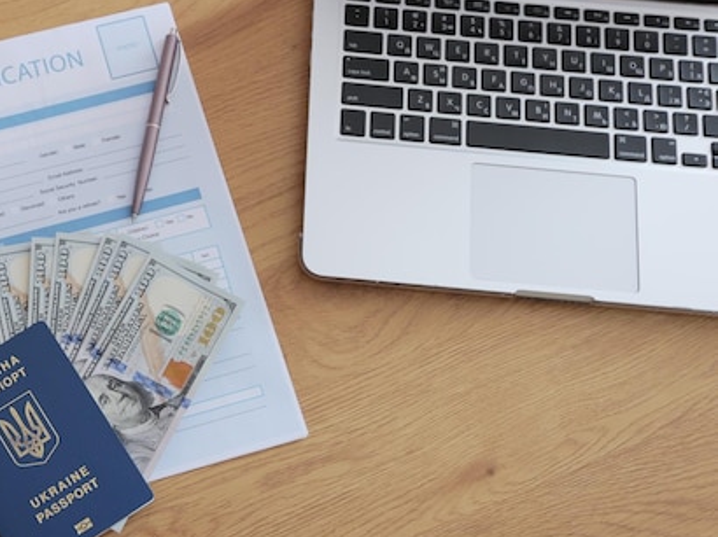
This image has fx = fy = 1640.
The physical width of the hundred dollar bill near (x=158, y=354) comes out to 63 millimeters.
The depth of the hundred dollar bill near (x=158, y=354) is 1022 millimeters.
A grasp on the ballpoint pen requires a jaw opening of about 9 millimeters.
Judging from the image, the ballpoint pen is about 124 millimeters long.
